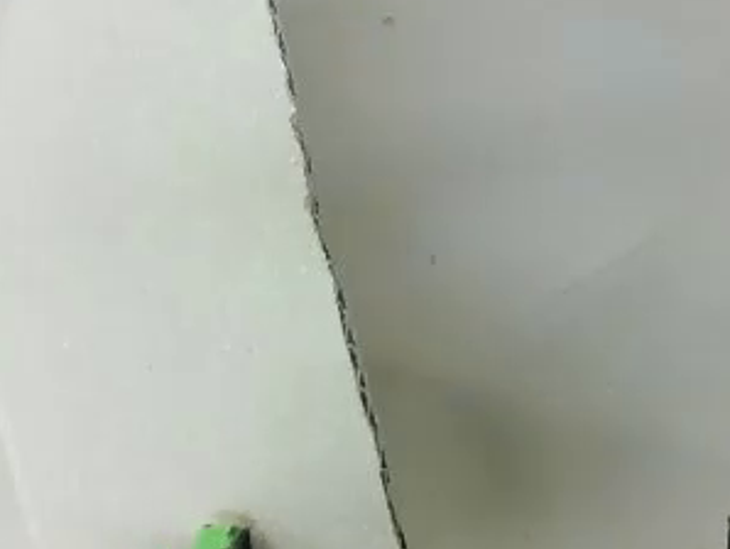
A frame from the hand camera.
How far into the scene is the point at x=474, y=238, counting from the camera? Roughly 12.0 in.
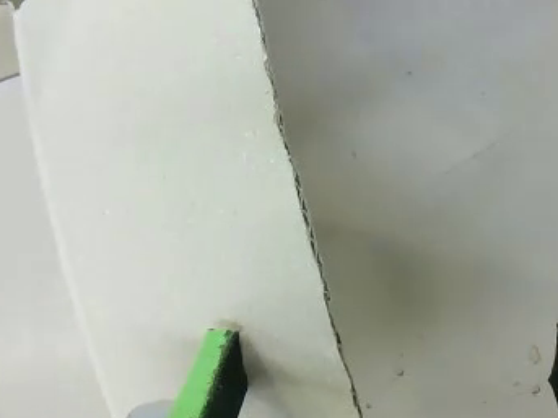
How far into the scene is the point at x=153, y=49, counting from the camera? Roughly 6.4 in.
